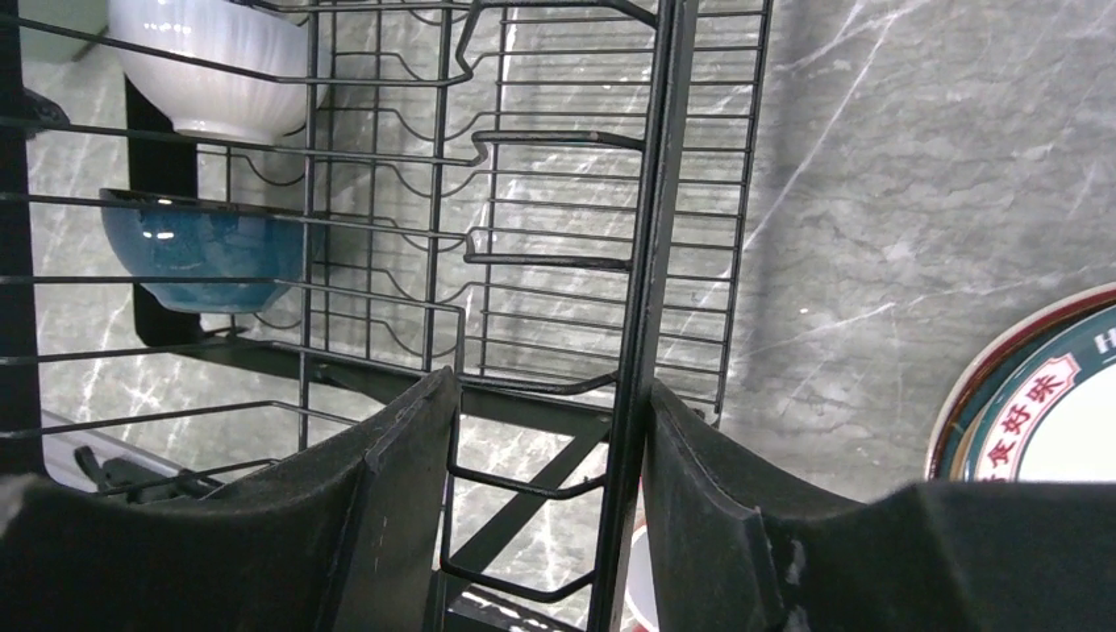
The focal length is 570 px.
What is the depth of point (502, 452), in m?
0.40
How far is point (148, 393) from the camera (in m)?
0.51
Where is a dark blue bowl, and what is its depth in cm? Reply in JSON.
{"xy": [191, 240], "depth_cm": 33.6}
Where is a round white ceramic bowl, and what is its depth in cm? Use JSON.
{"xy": [223, 105], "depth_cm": 32.8}
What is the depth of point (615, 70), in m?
0.35
